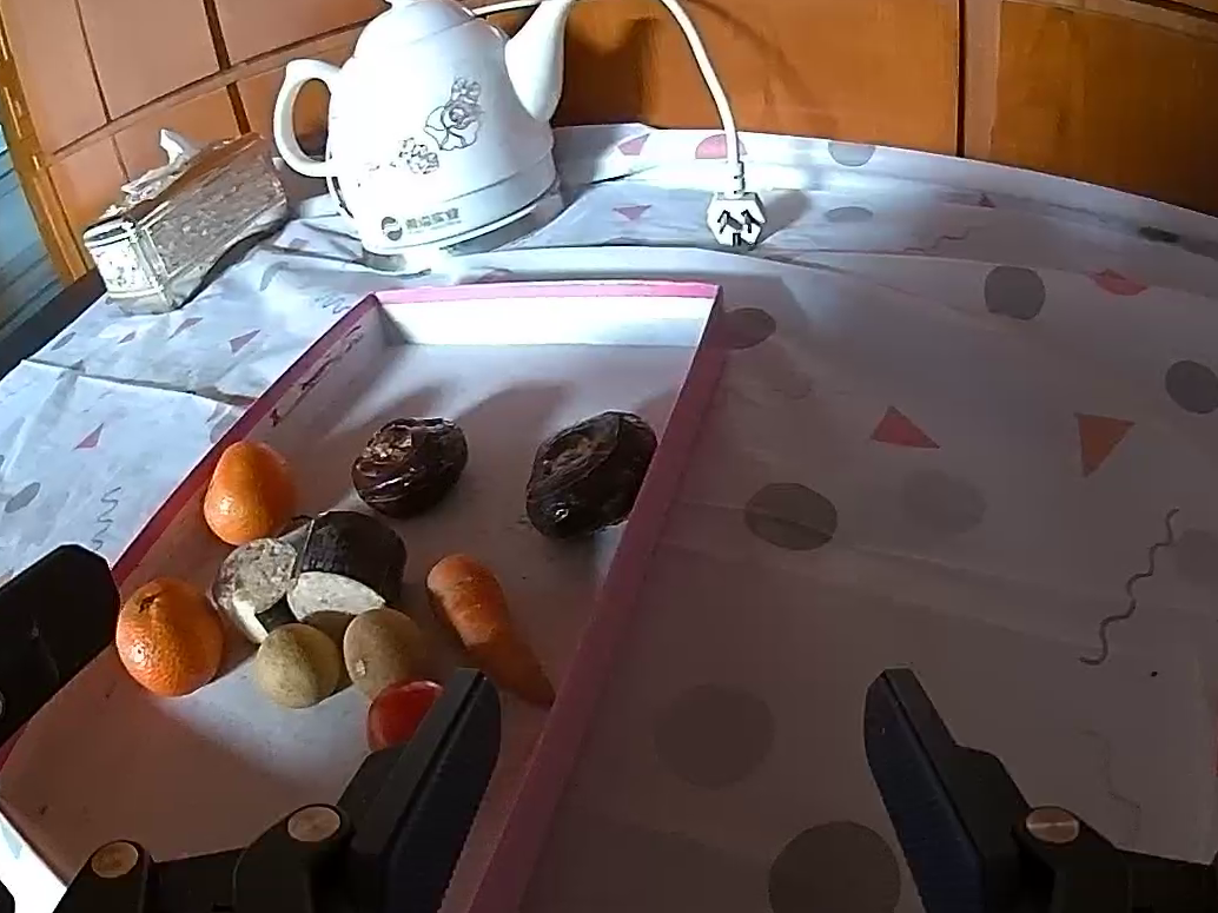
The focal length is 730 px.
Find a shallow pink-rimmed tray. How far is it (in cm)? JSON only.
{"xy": [202, 772], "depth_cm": 17.6}
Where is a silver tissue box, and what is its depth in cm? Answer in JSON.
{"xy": [181, 218], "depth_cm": 47.2}
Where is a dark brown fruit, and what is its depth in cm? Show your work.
Position in the image: (588, 474)
Opposite edges: (563, 537), (611, 412)
Span in pixels = sqrt((611 - 563)^2 + (537 - 412)^2) = 134 px
Physical span ≈ 4.3 cm
Depth = focal length * physical span / span in pixels = 730 * 4.3 / 134 = 23.4 cm
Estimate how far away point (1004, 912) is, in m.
0.06
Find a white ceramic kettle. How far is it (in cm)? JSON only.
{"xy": [437, 154], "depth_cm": 38.8}
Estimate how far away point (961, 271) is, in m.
0.33
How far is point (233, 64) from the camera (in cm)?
59.7
